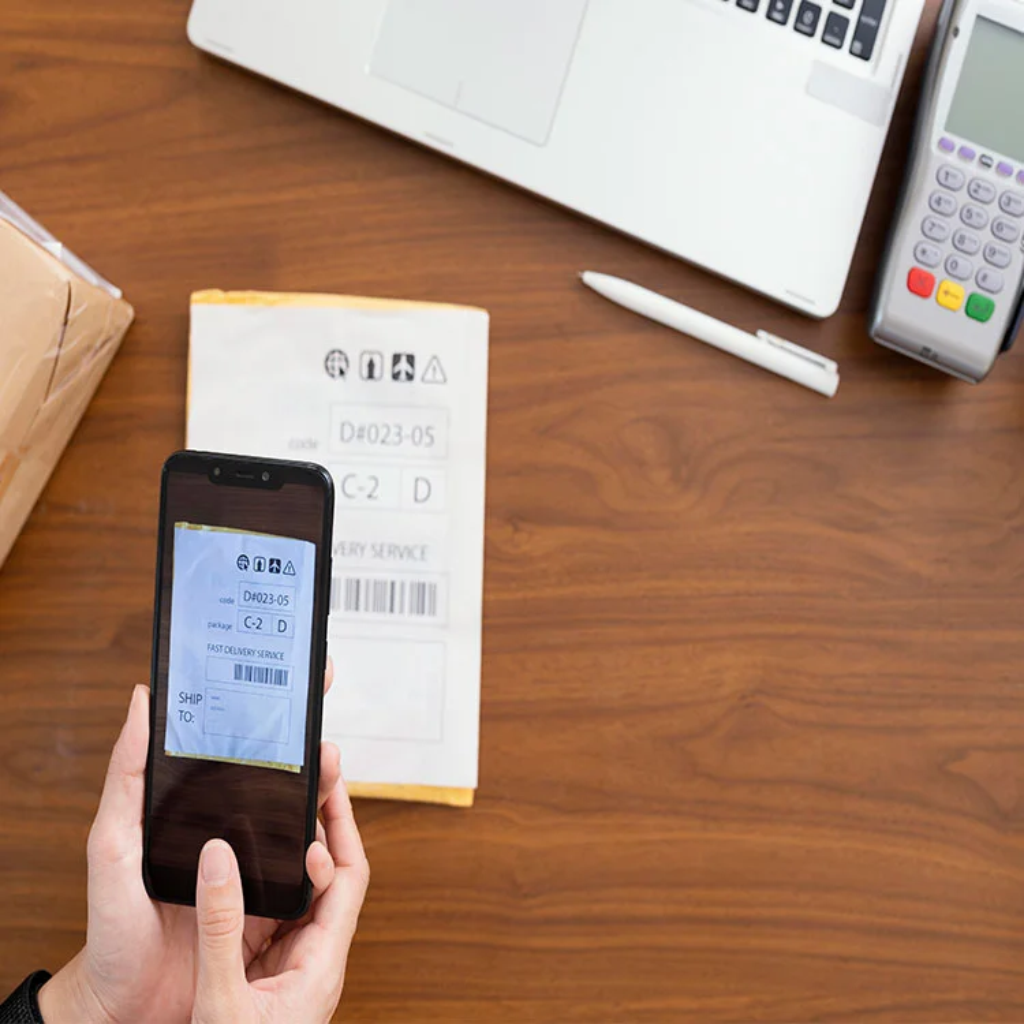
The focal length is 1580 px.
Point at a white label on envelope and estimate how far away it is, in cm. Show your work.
Location: (381, 497)
Opposite edges: (320, 309), (451, 784)
Span in the image = sqrt((451 - 320)^2 + (784 - 309)^2) = 493 px
True span: about 22.4 cm
Depth = focal length * true span / span in the image = 1580 * 22.4 / 493 = 71.8 cm
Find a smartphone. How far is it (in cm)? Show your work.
Location: (236, 673)
Opposite edges: (245, 460), (249, 911)
Span in the image = sqrt((249 - 245)^2 + (911 - 460)^2) = 451 px
True span: about 17.7 cm
Depth = focal length * true span / span in the image = 1580 * 17.7 / 451 = 62.0 cm
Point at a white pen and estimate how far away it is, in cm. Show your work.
Location: (722, 333)
Opposite edges: (580, 276), (837, 382)
Span in the image = sqrt((837 - 580)^2 + (382 - 276)^2) = 278 px
True span: about 12.8 cm
Depth = focal length * true span / span in the image = 1580 * 12.8 / 278 = 72.7 cm
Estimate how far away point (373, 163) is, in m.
0.736
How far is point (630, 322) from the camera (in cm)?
73.2
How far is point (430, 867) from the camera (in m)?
0.709
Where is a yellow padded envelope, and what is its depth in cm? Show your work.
Location: (348, 302)
Opposite edges: (295, 294), (422, 802)
Span in the image = sqrt((422 - 295)^2 + (802 - 294)^2) = 524 px
True span: about 23.5 cm
Depth = focal length * true span / span in the image = 1580 * 23.5 / 524 = 70.9 cm
